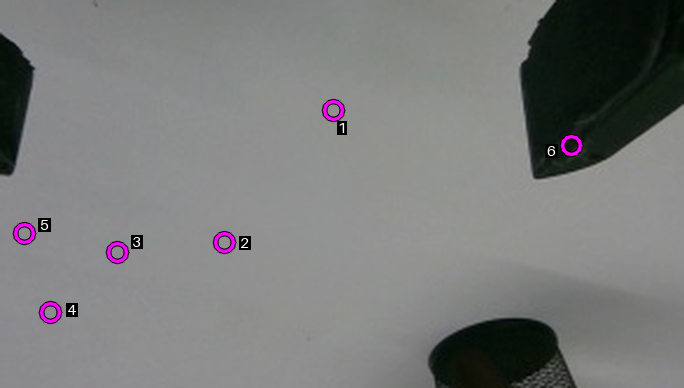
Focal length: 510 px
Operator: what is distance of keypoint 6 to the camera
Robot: 7.3cm
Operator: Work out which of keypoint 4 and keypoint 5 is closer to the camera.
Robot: keypoint 5
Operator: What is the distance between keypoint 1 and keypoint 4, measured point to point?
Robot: 19.4cm
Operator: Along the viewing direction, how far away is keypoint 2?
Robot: 23.4cm
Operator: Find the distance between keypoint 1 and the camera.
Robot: 18.8cm
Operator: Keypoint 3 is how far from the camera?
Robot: 23.3cm
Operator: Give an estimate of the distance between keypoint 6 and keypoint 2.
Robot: 18.5cm
